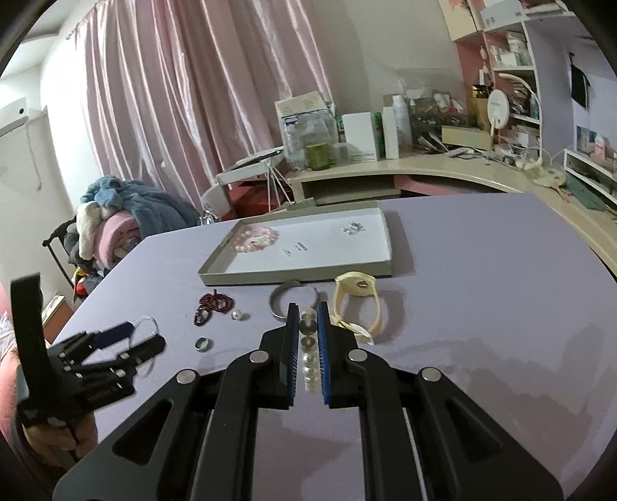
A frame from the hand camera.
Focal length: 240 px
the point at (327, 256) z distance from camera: 14 in.
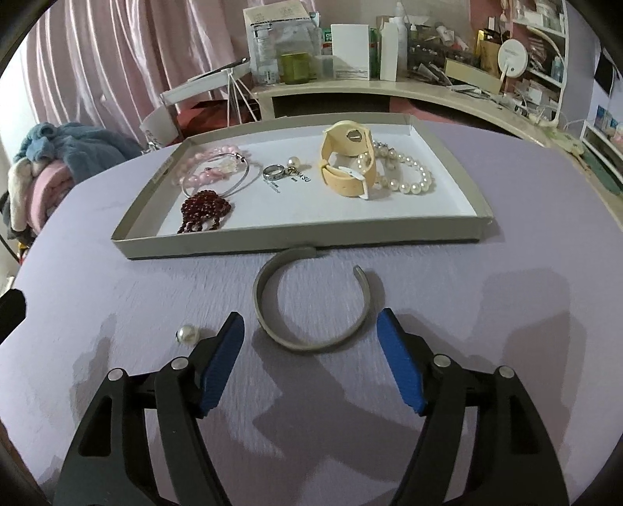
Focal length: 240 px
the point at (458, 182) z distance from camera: 7 in.
